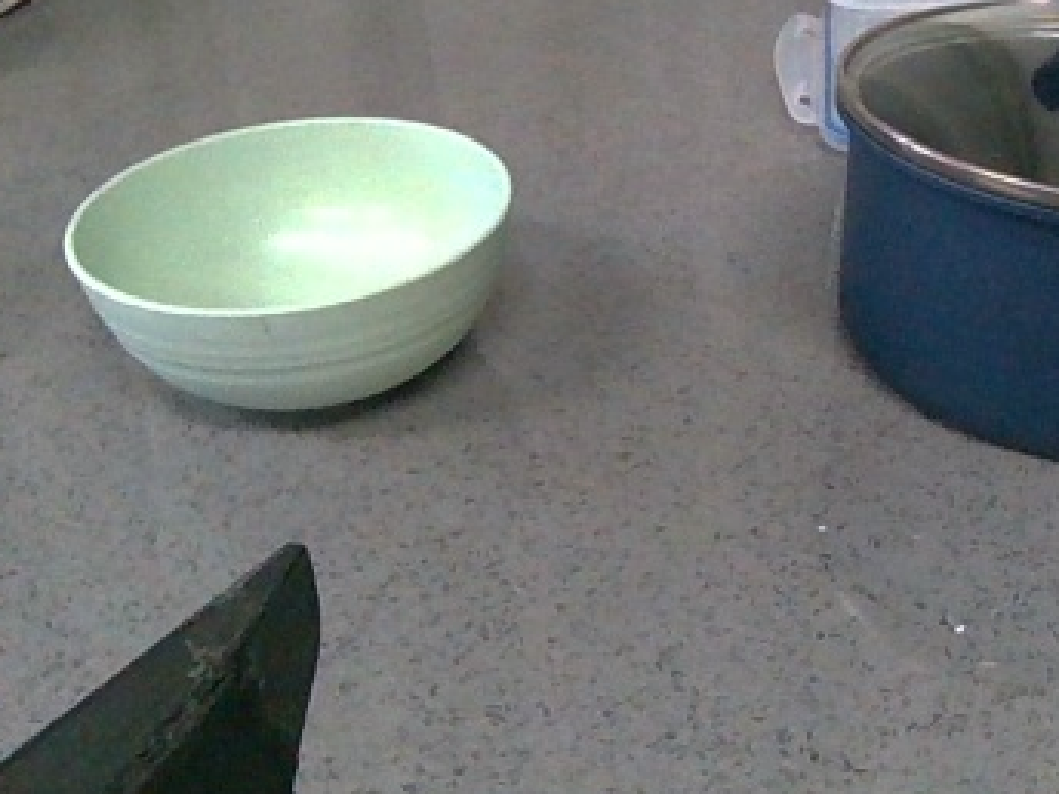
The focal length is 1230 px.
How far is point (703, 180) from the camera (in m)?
0.524
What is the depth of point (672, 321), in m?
0.426
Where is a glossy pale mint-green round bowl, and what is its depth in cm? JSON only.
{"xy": [290, 260], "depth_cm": 43.7}
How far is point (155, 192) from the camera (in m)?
0.406
